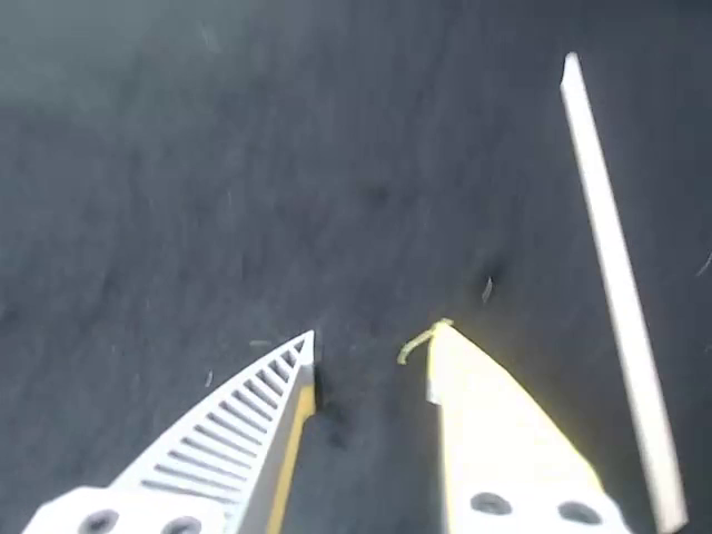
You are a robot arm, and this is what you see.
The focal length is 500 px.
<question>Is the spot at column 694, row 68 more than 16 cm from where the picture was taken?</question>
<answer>Yes.</answer>
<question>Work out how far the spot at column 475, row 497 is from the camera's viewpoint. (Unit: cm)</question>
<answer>7.5</answer>
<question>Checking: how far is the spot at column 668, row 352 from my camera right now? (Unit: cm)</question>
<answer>19.0</answer>
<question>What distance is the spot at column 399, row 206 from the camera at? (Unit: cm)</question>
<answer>22.3</answer>
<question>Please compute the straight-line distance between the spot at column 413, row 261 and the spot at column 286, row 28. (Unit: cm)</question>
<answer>15.3</answer>
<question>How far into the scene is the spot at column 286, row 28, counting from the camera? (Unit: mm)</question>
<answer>274</answer>
